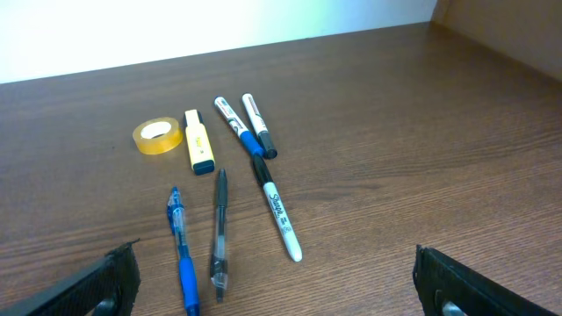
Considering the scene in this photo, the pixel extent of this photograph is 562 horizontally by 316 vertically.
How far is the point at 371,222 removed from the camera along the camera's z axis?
26.8cm

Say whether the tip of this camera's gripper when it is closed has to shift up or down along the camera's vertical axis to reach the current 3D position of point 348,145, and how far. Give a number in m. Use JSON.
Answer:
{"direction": "up", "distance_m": 0.049}

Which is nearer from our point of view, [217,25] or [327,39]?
[217,25]

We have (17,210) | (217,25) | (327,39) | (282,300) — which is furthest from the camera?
(327,39)

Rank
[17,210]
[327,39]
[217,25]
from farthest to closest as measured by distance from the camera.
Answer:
[327,39] > [217,25] > [17,210]

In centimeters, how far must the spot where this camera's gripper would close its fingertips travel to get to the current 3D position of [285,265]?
15.7

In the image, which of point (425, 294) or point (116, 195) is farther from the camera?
point (116, 195)

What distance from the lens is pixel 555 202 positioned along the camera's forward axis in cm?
27.7

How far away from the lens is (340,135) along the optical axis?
1.196ft

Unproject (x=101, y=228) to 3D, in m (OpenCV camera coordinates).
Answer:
(-0.172, 0.070, 0.274)

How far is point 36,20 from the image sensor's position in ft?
1.544

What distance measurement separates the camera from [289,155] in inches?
13.43

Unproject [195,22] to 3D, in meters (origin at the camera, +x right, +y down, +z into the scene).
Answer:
(-0.157, -0.255, 0.537)

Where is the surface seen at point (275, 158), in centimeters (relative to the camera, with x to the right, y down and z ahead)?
(-0.4, 0.2, 33.8)

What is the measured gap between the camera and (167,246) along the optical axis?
0.845ft

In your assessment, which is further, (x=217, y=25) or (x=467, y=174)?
(x=217, y=25)

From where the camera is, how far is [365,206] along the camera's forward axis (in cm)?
28.2

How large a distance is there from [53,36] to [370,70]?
1.816ft

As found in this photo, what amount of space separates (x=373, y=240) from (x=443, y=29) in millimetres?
585

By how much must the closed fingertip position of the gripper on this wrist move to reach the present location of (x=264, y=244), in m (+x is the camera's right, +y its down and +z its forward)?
(-0.012, 0.044, 0.161)

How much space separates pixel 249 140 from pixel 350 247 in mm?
168

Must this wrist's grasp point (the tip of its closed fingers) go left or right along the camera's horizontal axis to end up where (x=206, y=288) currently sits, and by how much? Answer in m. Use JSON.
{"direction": "left", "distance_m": 0.058}

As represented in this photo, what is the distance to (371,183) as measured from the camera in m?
0.303

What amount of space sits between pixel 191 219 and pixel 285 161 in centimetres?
12.2

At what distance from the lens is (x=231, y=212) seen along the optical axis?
28.3 cm

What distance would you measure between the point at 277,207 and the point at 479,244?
0.180 metres

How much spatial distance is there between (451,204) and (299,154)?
166 millimetres
